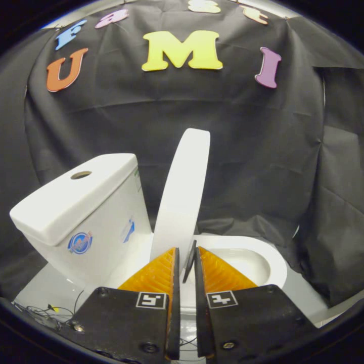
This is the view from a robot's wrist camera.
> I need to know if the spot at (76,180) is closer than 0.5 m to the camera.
yes
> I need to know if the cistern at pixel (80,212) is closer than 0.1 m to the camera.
no
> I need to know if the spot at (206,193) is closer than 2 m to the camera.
yes
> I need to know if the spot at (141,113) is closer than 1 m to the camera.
yes
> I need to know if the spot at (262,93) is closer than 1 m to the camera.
yes
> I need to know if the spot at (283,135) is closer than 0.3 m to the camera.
no
